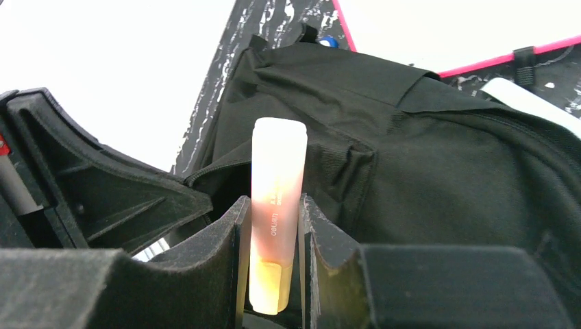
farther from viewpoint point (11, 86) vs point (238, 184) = point (11, 86)
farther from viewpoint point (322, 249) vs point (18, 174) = point (18, 174)
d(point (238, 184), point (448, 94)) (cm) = 16
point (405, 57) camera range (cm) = 28
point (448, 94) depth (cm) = 20
